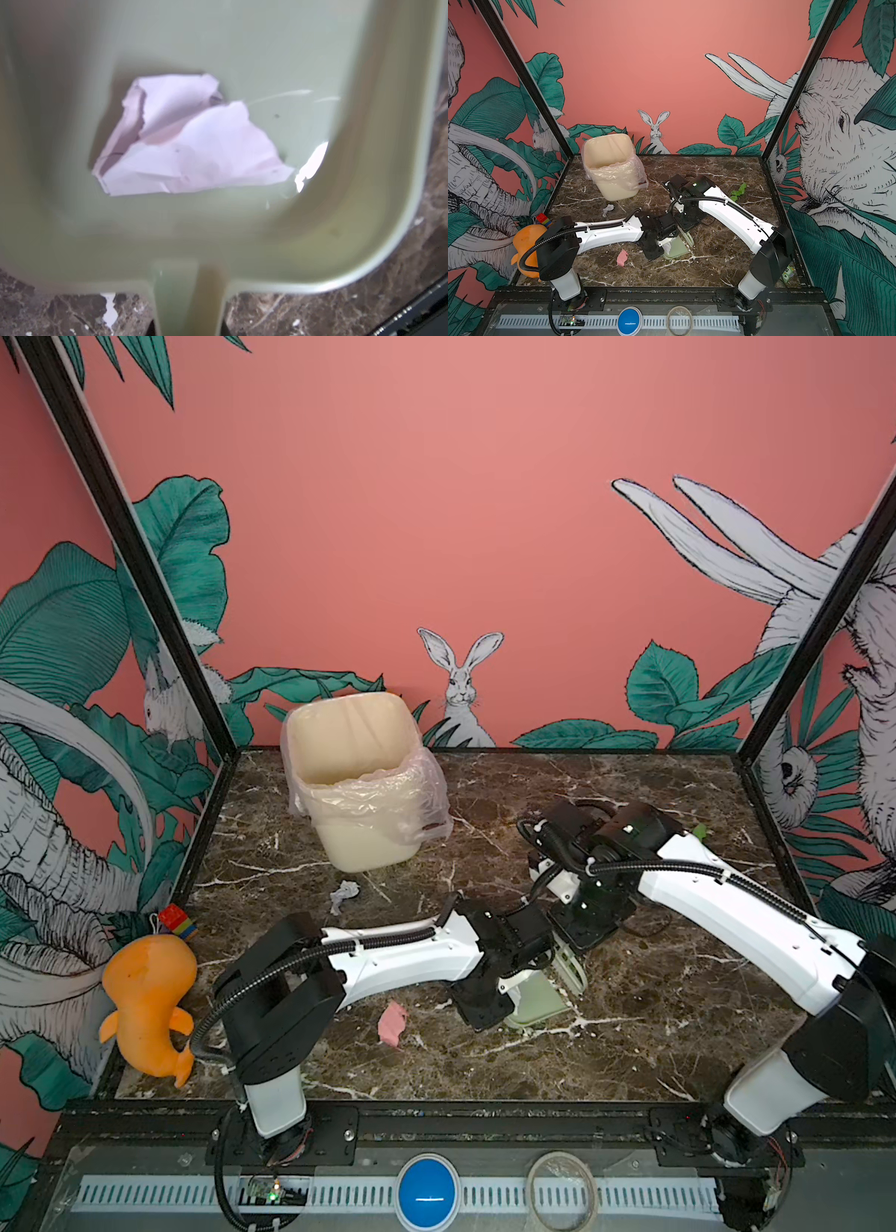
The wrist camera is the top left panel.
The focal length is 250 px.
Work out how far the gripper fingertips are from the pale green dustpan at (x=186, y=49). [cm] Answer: approximately 9.3 centimetres
